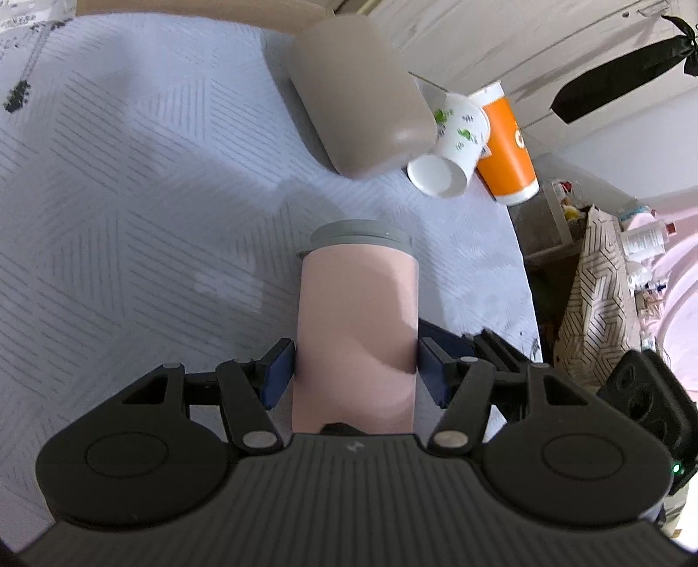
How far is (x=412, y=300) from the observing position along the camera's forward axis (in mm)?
144

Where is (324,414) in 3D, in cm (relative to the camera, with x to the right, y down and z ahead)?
(-1.1, 5.7, 12.1)

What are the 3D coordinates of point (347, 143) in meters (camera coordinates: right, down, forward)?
(-0.003, -0.075, 0.183)

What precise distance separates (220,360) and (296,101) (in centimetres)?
18.2

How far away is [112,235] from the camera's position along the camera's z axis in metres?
0.126

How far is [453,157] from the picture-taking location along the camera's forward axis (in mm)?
233

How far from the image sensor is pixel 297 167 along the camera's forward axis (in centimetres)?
20.2

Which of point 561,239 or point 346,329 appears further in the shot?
point 561,239

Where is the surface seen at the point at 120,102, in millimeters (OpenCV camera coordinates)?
(-135, -98, 134)

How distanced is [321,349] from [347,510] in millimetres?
88

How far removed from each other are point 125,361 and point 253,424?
0.097 meters

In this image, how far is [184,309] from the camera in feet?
0.468

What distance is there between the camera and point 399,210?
25.2cm

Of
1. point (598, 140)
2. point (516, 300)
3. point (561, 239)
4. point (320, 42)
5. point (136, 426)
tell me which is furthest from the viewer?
point (598, 140)

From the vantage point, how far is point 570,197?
958 mm

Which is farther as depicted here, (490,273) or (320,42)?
(490,273)

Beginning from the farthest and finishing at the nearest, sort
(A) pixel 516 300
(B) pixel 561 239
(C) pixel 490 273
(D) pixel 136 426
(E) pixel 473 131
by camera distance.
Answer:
(B) pixel 561 239
(A) pixel 516 300
(C) pixel 490 273
(E) pixel 473 131
(D) pixel 136 426

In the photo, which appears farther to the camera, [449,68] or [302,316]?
[449,68]

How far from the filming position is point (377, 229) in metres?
0.148

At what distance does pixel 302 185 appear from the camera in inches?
7.93

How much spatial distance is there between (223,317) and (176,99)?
0.135 metres

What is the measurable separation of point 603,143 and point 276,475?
1.538m

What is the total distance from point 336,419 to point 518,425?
7.7cm
